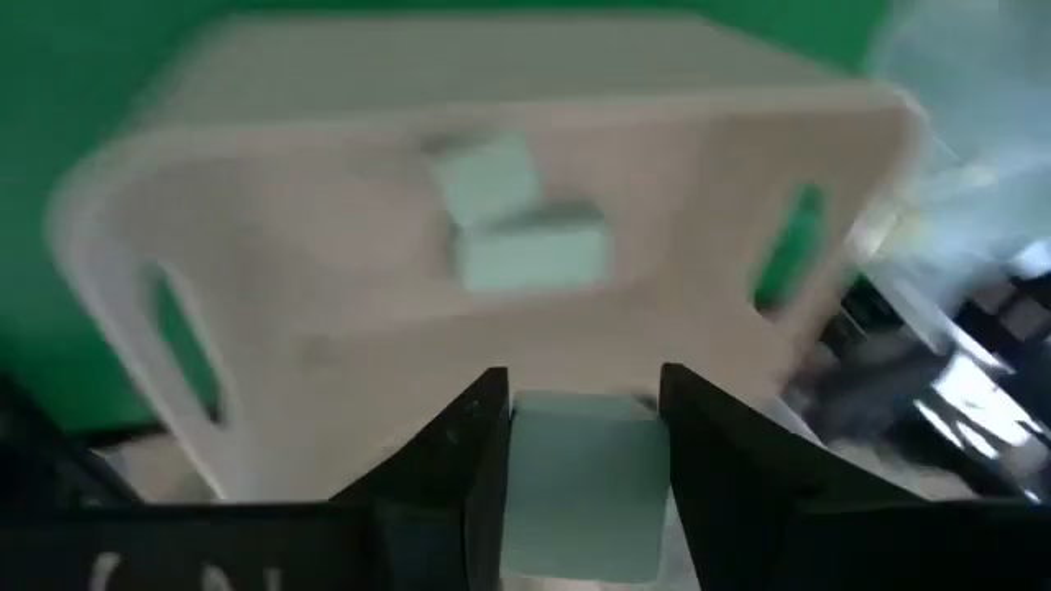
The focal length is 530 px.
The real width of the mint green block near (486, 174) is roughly 0.03 metres.
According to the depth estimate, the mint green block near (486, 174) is 0.17 metres from the camera.
